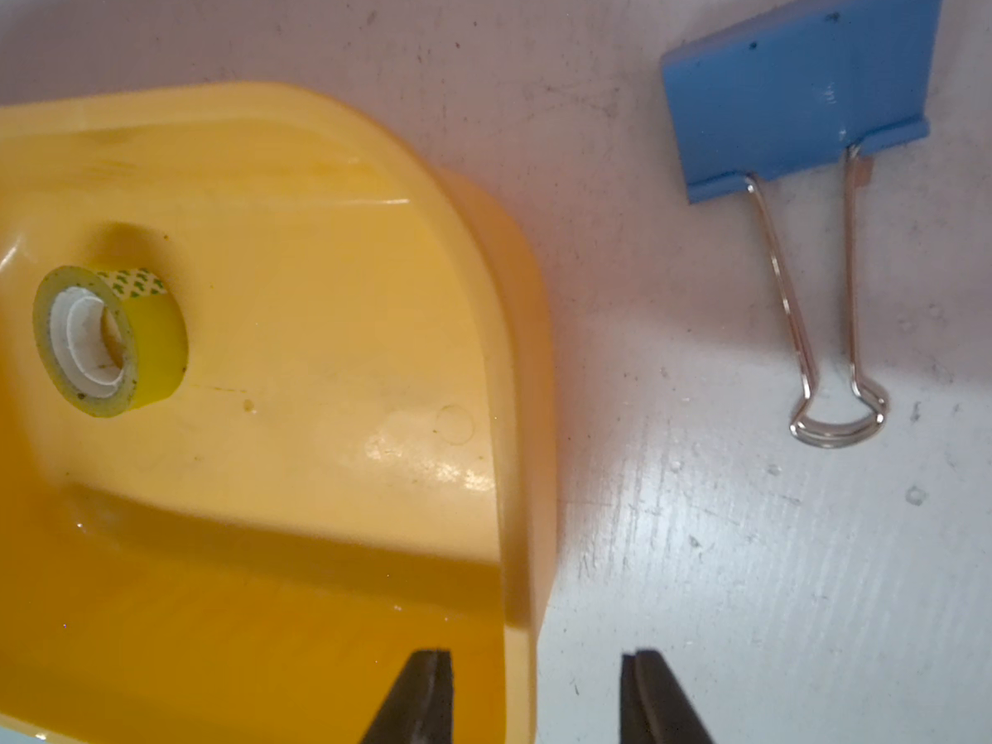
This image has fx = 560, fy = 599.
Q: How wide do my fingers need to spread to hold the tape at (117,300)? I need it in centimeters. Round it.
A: I'd estimate 5 centimeters.
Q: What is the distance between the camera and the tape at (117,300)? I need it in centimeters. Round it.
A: Its depth is about 18 centimeters.
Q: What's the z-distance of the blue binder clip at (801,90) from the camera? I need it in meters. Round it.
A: The depth is 0.11 meters.
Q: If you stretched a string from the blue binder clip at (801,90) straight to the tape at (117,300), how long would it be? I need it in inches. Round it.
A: Just about 8 inches.
